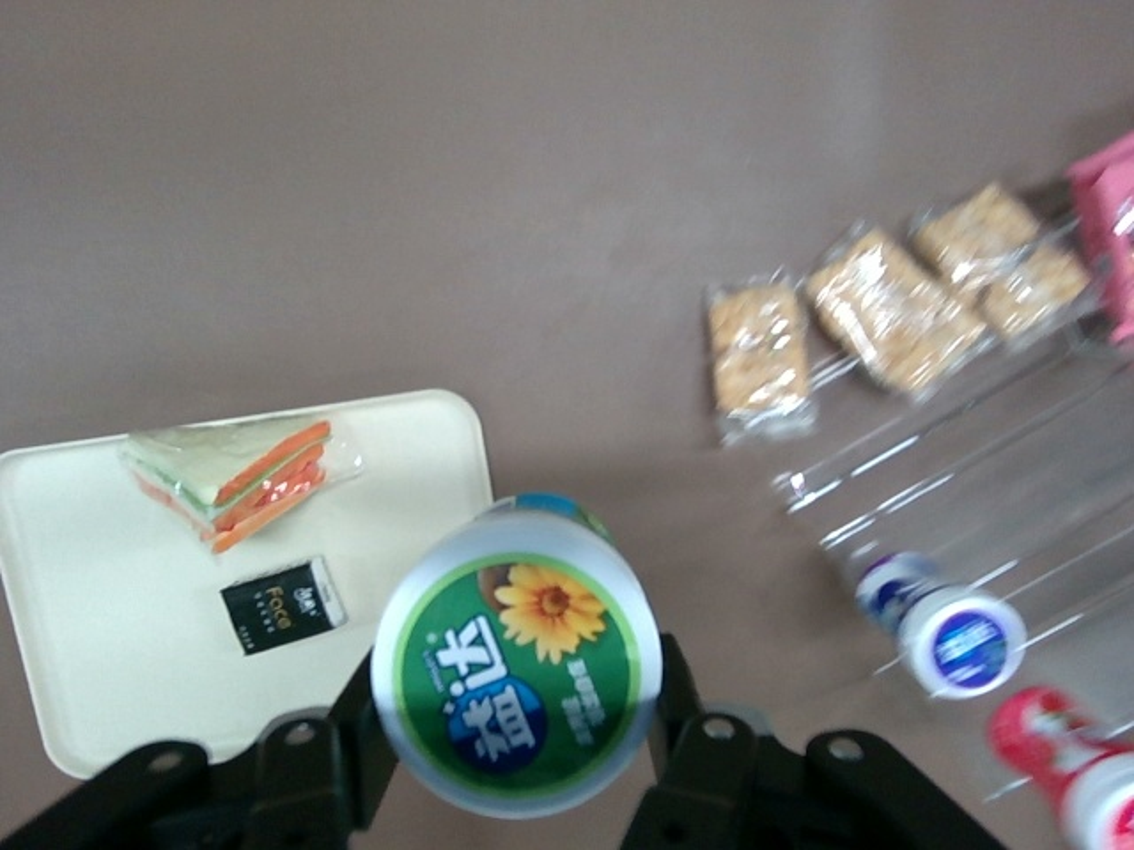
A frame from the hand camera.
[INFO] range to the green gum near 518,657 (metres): 0.128
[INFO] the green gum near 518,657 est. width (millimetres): 55
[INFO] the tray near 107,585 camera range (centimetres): 52.4
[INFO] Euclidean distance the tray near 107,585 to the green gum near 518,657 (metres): 0.536
